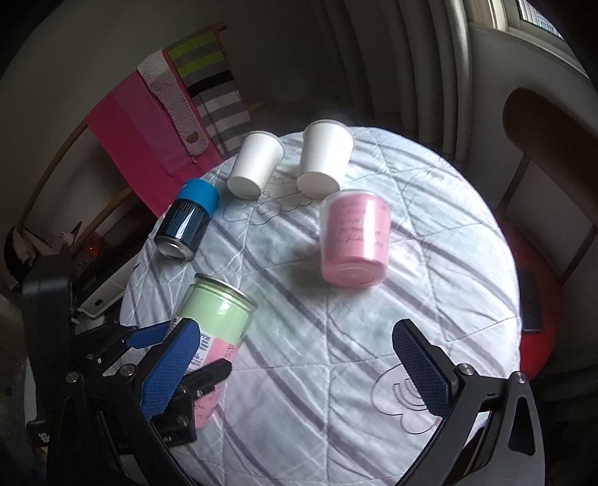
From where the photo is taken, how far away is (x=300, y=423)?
146mm

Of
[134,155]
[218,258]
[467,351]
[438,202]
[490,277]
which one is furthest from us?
[134,155]

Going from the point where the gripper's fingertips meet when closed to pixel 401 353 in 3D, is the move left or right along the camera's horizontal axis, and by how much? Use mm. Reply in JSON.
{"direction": "right", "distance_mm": 50}

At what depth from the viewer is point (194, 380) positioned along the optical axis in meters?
0.125

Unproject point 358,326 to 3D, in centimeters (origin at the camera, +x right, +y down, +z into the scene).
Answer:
(5.3, 5.7, 17.8)

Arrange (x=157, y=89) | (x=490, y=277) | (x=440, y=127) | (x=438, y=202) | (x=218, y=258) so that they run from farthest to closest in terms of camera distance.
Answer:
(x=157, y=89) > (x=440, y=127) > (x=218, y=258) > (x=438, y=202) > (x=490, y=277)

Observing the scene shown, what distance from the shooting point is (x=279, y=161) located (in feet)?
1.053

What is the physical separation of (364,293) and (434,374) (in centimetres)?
12.7

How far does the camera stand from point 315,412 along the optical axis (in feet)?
0.486

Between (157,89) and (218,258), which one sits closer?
(218,258)

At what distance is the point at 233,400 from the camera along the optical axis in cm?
17.3

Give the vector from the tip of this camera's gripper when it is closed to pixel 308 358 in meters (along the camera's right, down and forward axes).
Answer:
(0.011, 0.047, 0.047)

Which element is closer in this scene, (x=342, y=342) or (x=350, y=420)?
(x=350, y=420)

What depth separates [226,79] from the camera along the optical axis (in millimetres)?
721

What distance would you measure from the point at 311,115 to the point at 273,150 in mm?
1131

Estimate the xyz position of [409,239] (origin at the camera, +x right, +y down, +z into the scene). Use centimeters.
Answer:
(11.3, -1.7, 20.4)

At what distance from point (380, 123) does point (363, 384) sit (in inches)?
40.70

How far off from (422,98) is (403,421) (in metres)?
0.787

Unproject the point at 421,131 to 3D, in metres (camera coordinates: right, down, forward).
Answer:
(0.435, -0.428, 0.613)

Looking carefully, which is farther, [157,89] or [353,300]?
[157,89]

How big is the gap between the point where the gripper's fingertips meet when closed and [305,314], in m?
0.072

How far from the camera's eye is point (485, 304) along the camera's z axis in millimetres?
145

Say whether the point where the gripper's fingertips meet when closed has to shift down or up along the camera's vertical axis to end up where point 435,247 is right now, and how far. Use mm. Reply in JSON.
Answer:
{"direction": "up", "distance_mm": 45}

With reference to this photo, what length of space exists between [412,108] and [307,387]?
85.8cm

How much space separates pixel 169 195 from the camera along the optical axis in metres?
0.979

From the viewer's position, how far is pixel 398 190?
242 mm

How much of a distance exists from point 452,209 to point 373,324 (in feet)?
0.507
